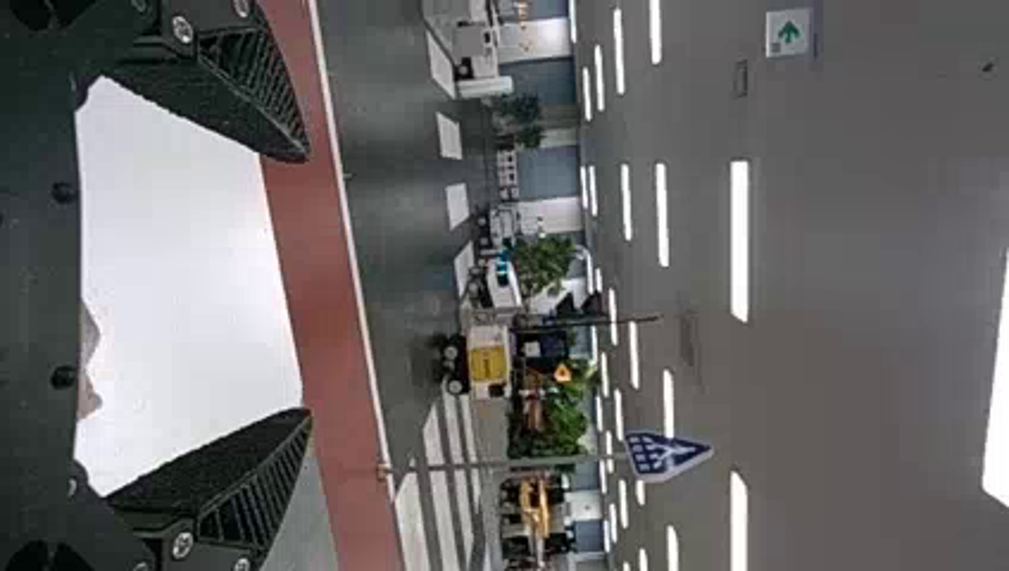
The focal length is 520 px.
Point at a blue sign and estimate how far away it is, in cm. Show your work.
Position in the image: (662, 457)
Edges: (629, 456), (707, 456)
Size in pixels = 707 - 629 = 78 px
True size: about 43.7 cm
Distance = focal length * true size / size in pixels = 520 * 43.7 / 78 = 291.3 cm
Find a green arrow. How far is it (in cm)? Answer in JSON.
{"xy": [788, 34], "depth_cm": 272.5}
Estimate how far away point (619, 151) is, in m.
8.760
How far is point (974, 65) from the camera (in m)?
1.824
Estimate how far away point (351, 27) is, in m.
3.495
